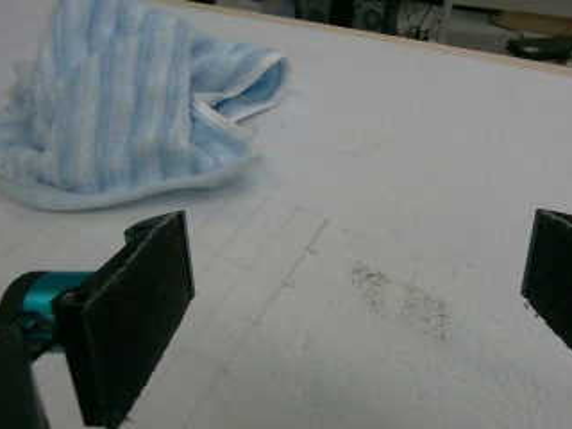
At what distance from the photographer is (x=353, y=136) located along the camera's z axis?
27.2cm

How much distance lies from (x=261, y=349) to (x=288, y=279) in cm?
3.7

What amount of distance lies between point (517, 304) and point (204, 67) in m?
0.254

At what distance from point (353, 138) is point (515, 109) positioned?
135 millimetres

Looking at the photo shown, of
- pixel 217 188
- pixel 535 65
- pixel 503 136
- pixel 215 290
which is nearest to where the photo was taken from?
pixel 215 290

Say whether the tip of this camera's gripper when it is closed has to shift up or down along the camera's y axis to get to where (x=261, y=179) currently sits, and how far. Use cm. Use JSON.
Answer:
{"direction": "up", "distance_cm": 2.8}

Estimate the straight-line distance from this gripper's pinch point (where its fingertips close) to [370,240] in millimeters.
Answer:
95

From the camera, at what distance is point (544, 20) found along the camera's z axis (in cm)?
192.7

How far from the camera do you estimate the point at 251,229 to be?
0.213 meters

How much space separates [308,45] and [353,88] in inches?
4.08

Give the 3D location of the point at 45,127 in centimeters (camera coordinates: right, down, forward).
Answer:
(-14.6, -5.3, 24.7)

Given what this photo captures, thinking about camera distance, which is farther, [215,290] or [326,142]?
[326,142]

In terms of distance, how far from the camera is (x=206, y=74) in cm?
29.2

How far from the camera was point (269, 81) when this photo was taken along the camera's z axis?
312mm

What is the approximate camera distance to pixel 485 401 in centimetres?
14.0

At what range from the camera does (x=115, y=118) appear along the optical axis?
0.238 metres

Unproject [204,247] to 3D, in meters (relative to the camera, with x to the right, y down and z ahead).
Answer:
(-0.042, 0.017, 0.206)

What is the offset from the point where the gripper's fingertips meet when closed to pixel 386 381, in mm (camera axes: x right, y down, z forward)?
(22, 59, 38)

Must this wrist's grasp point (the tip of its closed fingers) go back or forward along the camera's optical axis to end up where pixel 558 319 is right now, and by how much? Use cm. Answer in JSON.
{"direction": "back", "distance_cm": 3.3}

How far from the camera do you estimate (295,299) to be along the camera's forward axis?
0.179 meters

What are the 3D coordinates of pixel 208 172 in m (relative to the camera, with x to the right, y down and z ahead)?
(-0.044, -0.024, 0.228)

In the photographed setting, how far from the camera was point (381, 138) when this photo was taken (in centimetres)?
26.9

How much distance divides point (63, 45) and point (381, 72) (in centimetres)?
24.5

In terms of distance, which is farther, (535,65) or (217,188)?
(535,65)

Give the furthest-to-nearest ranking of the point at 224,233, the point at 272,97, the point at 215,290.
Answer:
the point at 272,97
the point at 224,233
the point at 215,290

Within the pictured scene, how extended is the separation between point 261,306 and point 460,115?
21.5 cm
